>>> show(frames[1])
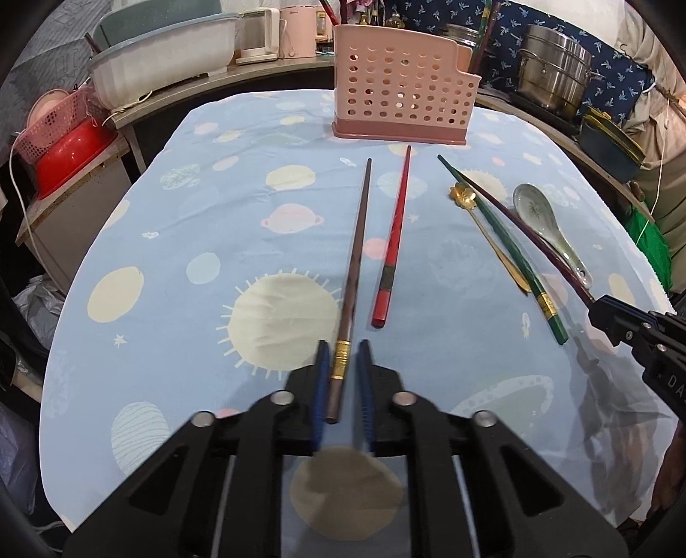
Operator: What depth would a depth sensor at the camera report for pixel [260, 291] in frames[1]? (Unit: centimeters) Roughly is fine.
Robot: Roughly 15 centimetres
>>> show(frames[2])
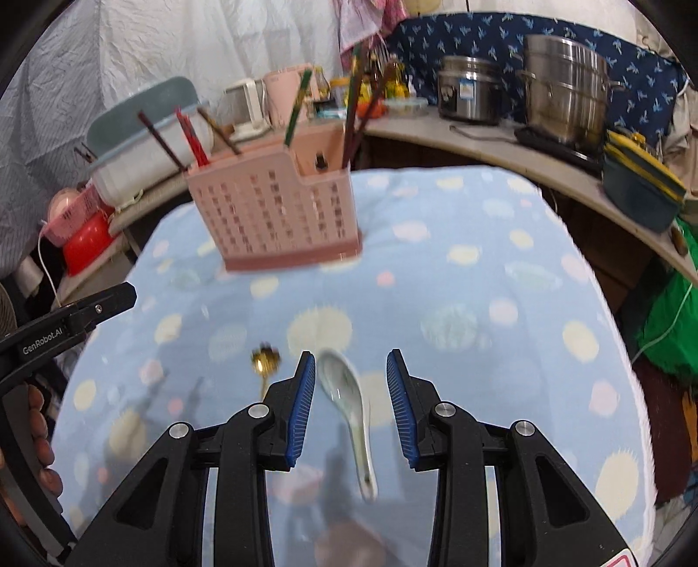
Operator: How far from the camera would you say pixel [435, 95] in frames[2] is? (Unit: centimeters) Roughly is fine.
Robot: Roughly 106 centimetres
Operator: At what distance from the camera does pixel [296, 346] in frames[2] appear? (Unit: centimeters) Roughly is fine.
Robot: Roughly 25 centimetres
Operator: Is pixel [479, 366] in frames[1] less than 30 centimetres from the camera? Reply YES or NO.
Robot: YES
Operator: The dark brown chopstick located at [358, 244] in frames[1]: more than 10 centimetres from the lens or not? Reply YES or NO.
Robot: YES
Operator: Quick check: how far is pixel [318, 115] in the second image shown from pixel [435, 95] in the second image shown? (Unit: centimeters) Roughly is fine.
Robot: Roughly 67 centimetres
